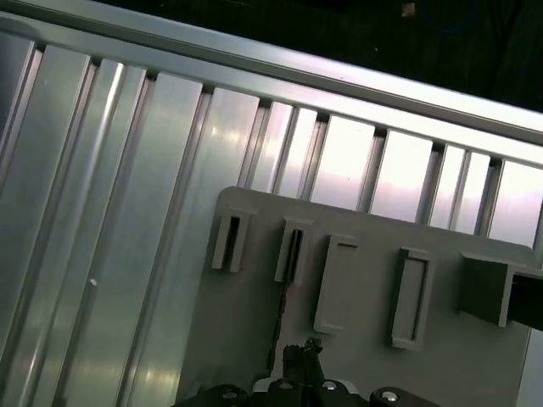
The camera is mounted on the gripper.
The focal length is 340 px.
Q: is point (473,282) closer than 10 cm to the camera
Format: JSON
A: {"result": false}
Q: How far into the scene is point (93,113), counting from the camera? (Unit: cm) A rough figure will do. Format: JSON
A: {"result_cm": 22}
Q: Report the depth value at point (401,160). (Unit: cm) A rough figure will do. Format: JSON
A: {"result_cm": 22}
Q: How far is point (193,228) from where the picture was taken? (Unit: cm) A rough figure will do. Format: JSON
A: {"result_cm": 22}
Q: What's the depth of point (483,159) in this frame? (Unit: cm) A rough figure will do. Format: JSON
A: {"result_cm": 22}
